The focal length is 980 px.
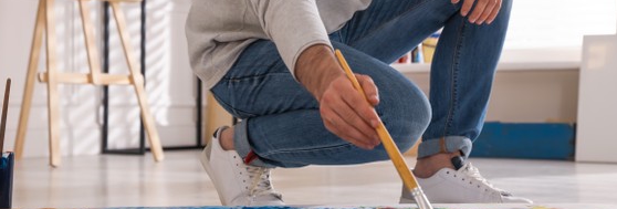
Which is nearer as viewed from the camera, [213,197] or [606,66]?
[213,197]

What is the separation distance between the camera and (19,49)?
3978 millimetres

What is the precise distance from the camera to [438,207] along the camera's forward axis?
1528 mm

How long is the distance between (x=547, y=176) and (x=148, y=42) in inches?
89.2

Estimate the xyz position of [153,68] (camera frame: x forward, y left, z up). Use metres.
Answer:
(4.78, 0.76, 0.18)

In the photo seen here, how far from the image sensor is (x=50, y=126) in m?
3.53

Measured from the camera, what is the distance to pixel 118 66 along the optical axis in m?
4.49

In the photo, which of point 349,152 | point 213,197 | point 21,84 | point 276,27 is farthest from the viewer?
point 21,84

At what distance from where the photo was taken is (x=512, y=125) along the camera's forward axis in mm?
4432

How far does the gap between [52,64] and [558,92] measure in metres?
2.40

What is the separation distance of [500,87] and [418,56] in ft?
1.65

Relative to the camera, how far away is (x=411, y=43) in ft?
6.24

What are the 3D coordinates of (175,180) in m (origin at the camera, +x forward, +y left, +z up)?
(2.81, 0.38, -0.22)

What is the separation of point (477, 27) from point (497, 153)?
2.71m

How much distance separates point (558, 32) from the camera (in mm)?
5144

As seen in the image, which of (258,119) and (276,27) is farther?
(258,119)

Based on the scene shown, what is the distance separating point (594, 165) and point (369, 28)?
2359 millimetres

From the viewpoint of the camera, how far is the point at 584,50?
4287 millimetres

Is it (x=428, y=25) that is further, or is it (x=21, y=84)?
(x=21, y=84)

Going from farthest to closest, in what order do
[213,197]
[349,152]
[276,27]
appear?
[213,197]
[349,152]
[276,27]

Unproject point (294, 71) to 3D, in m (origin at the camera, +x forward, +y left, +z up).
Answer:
(1.25, 0.02, 0.04)

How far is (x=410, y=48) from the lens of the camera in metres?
1.92

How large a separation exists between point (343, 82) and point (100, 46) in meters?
3.47
